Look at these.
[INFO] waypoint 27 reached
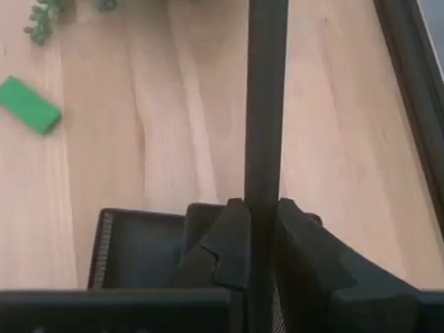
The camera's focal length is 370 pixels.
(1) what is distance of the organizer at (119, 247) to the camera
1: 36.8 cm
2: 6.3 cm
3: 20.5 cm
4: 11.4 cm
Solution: 3
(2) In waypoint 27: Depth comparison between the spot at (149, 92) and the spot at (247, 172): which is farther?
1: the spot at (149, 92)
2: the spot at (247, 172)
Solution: 1
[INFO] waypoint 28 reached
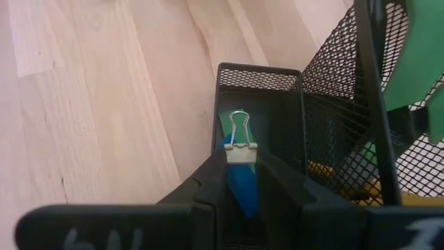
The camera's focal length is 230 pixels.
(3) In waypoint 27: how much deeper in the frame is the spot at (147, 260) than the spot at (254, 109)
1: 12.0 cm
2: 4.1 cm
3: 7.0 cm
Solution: 1
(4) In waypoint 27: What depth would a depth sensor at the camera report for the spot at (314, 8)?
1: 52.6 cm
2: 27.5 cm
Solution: 2
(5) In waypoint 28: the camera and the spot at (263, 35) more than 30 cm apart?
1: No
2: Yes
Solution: 1
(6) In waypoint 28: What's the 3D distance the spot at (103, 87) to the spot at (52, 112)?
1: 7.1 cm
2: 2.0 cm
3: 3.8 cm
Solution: 3
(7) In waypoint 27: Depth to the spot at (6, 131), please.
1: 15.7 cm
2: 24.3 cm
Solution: 2
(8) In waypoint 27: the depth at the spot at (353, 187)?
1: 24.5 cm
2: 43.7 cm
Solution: 1
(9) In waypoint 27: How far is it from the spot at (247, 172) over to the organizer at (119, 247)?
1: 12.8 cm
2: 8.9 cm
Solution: 1
